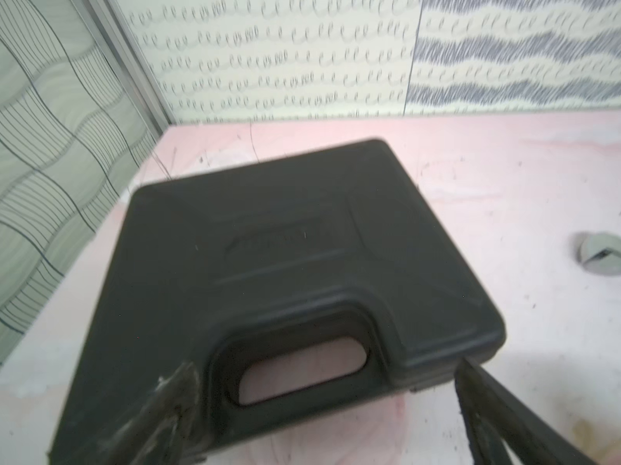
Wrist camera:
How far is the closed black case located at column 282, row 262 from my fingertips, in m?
0.081
